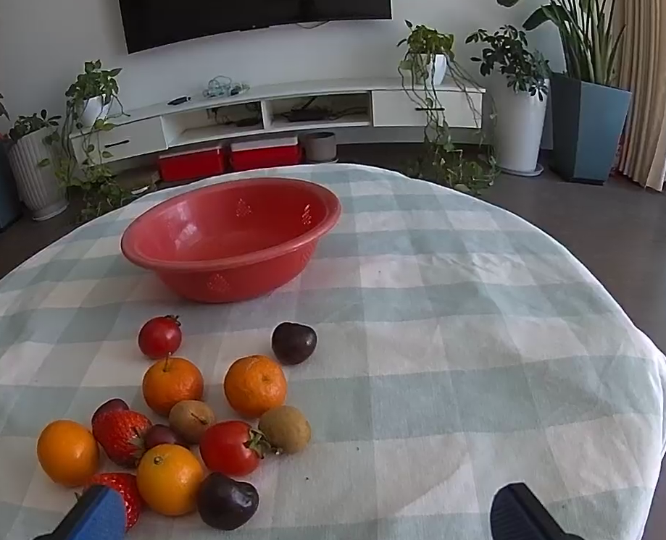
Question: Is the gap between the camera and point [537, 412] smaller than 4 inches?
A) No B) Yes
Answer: A)

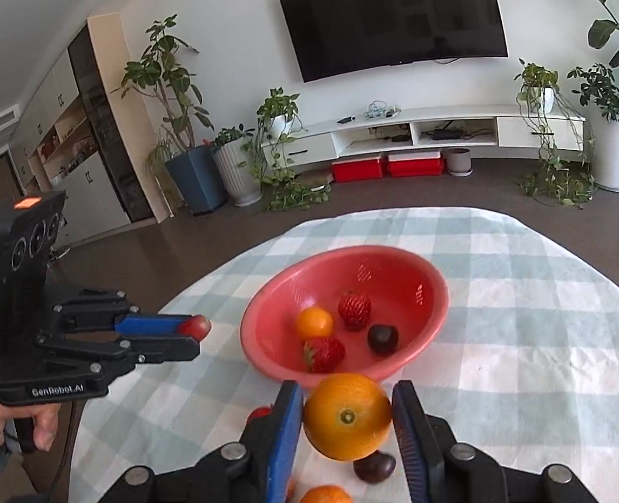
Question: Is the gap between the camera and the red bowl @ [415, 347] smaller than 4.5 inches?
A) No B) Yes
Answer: A)

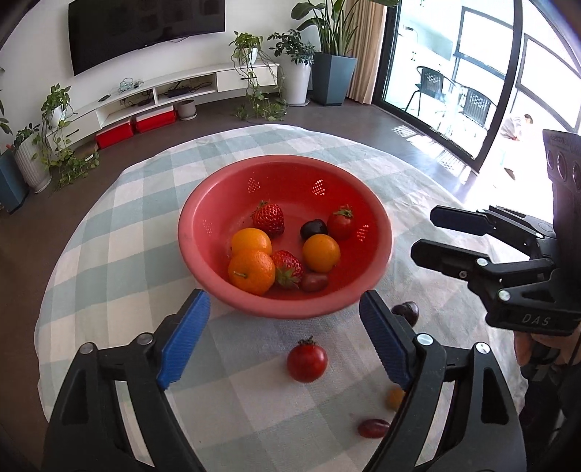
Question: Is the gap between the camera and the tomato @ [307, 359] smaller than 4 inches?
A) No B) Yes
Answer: A)

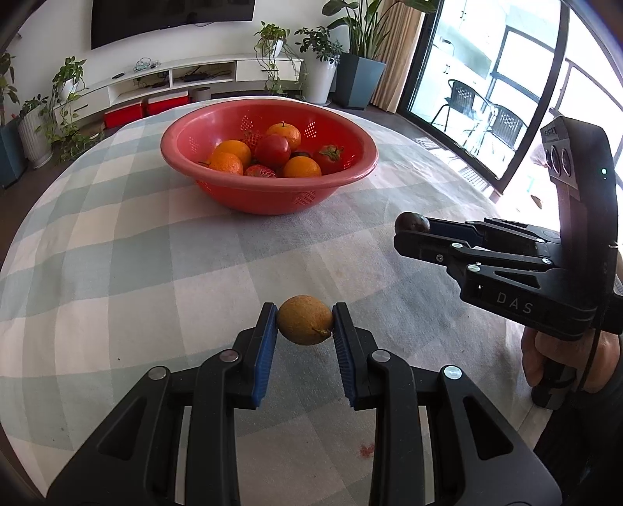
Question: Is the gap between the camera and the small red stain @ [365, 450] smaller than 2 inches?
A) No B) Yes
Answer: A)

